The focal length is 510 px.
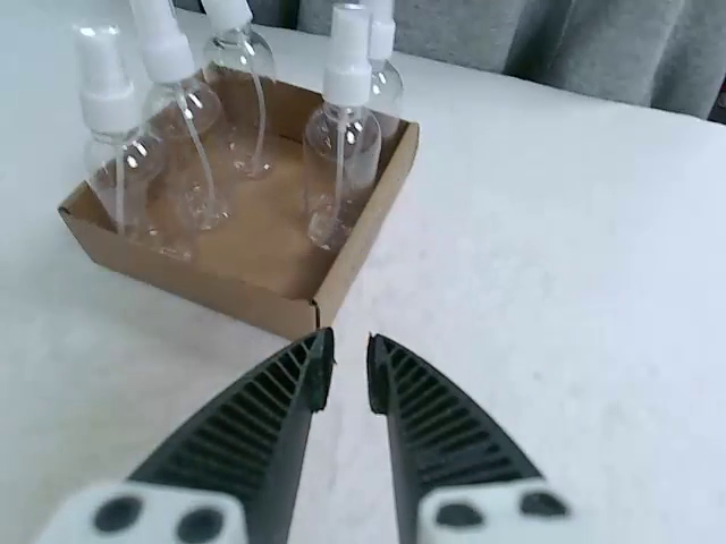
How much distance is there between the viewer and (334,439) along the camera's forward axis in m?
0.272

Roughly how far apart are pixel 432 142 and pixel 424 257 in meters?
0.115

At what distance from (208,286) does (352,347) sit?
0.293 feet

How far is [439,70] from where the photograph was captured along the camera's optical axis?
455 millimetres

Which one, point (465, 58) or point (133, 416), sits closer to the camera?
point (133, 416)

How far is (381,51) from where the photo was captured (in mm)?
261

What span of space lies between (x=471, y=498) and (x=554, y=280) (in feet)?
0.938

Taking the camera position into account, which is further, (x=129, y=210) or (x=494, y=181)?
(x=494, y=181)

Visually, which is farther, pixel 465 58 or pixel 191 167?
pixel 465 58

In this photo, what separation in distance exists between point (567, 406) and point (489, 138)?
0.727 ft

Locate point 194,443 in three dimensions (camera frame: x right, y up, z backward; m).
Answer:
(-0.031, -0.030, -0.089)

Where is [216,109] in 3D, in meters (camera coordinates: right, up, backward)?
(-0.083, 0.086, -0.270)

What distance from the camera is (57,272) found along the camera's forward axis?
31.8 centimetres

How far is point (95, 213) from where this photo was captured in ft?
0.945

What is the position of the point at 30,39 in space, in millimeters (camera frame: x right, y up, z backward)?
(-306, 208, -453)

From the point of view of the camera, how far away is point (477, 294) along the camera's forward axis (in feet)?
1.085

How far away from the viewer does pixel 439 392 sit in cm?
10.9

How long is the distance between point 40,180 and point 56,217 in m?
0.039

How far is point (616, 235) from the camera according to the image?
0.368 metres

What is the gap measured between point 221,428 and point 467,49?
421 mm

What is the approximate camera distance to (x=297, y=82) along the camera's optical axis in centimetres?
43.4
